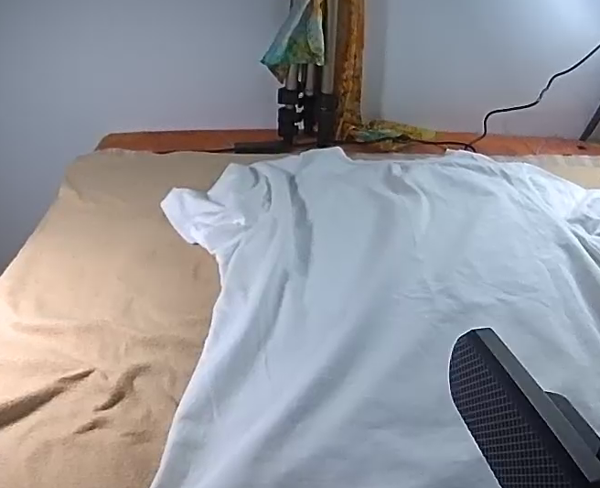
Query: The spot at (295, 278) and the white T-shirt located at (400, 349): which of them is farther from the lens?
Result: the spot at (295, 278)
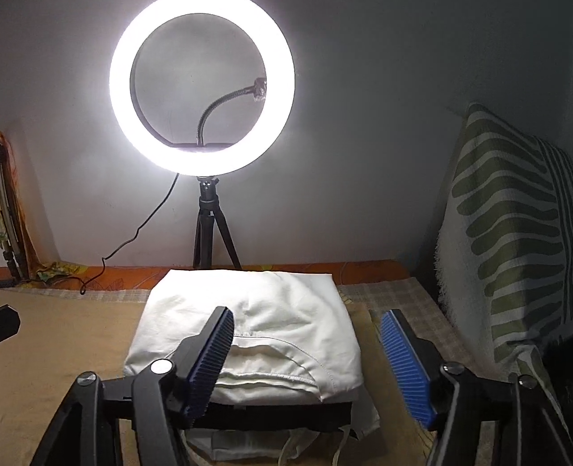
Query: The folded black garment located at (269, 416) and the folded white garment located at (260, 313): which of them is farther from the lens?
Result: the folded white garment
